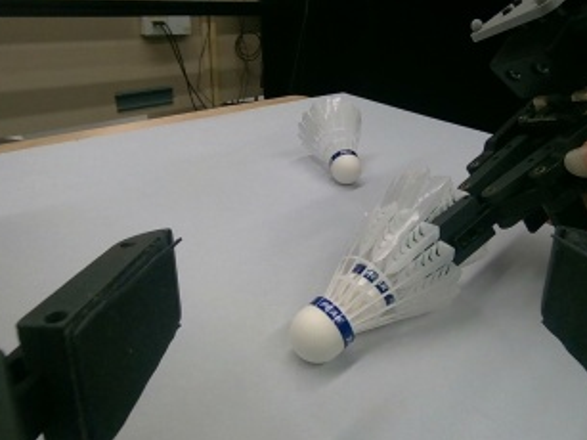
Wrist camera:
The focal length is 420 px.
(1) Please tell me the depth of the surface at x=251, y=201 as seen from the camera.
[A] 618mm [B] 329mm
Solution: B
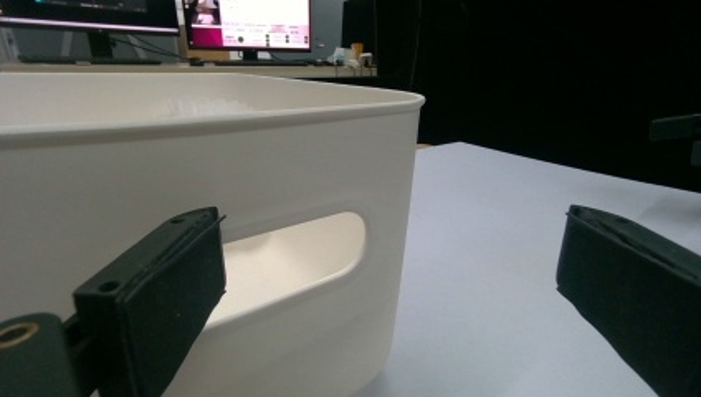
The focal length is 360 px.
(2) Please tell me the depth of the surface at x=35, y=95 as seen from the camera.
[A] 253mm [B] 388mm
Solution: A
